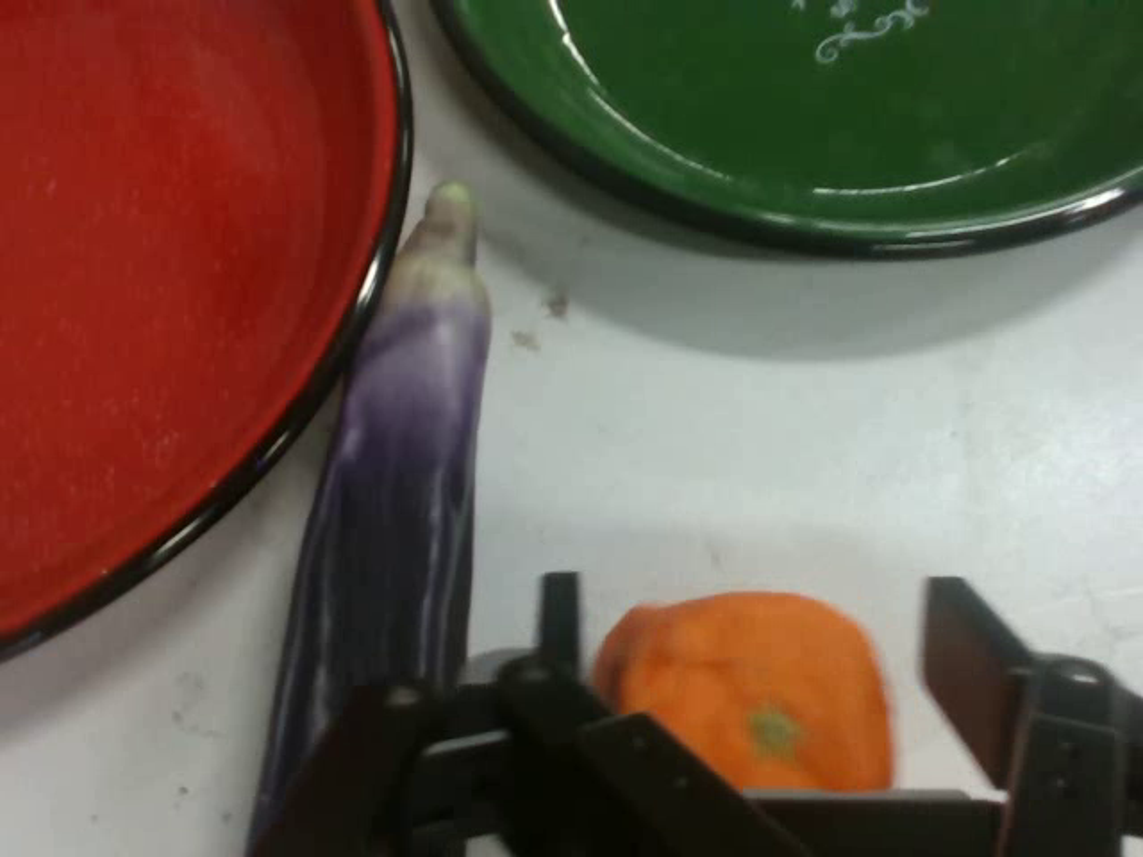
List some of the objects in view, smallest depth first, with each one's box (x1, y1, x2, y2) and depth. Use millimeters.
1. purple eggplant: [252, 184, 491, 837], 205 mm
2. green plate: [434, 0, 1143, 254], 268 mm
3. red plate: [0, 0, 411, 655], 269 mm

